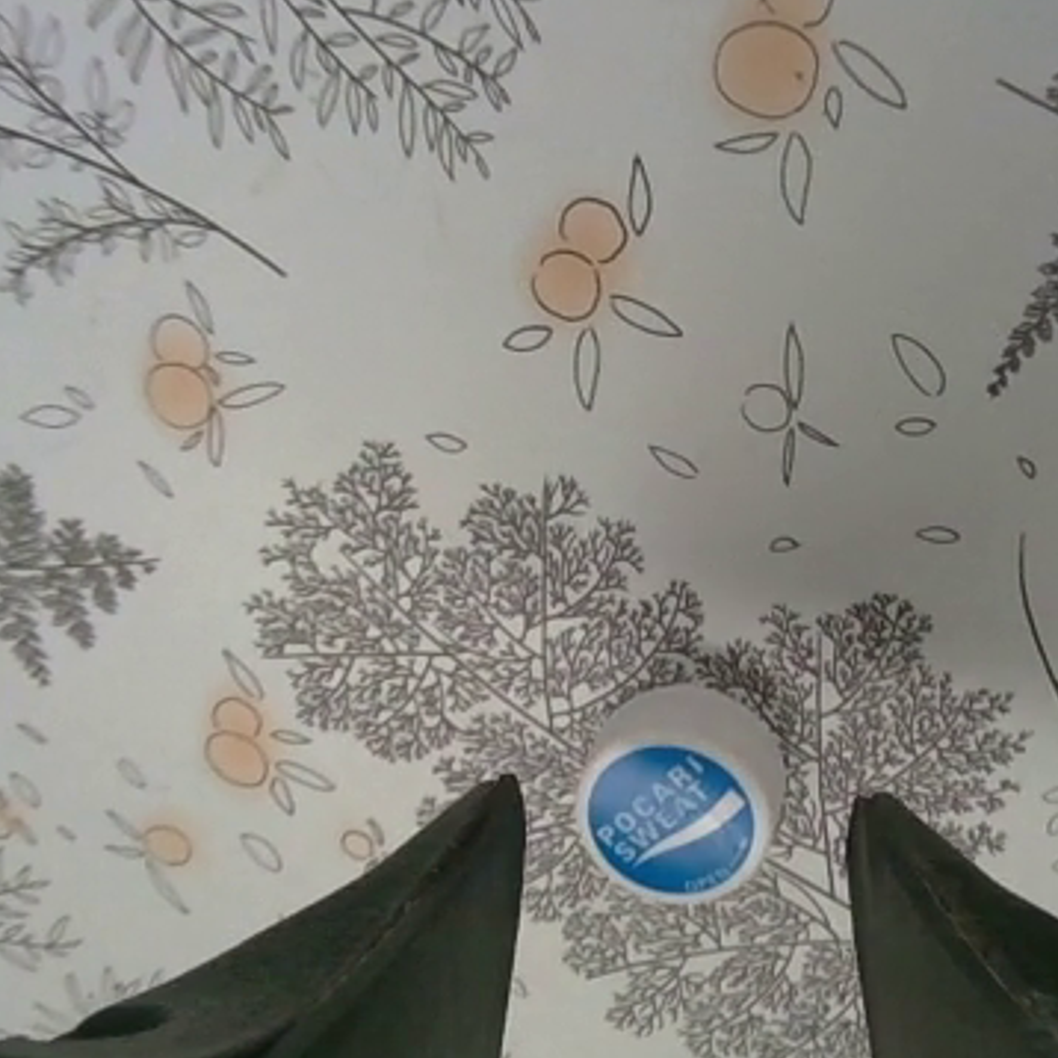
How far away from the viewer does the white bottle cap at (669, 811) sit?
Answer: 16.4 centimeters
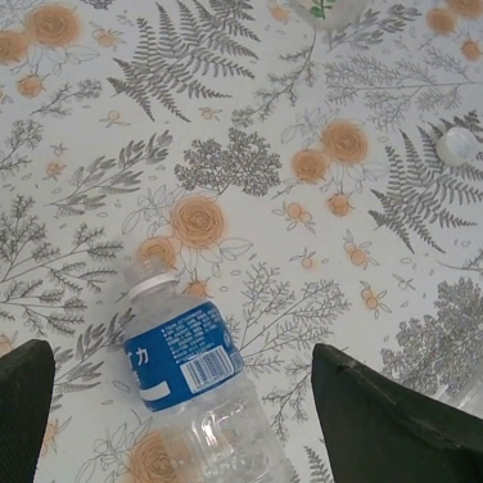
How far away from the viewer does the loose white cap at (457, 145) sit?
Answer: 41.7 centimeters
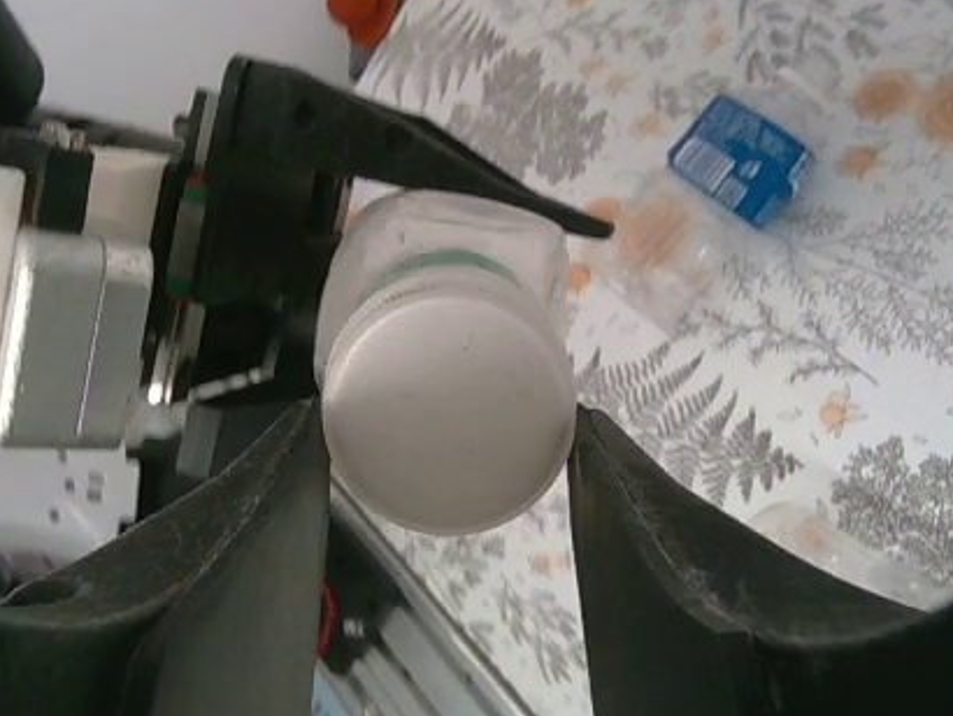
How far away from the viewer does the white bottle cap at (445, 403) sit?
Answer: 13.8 centimeters
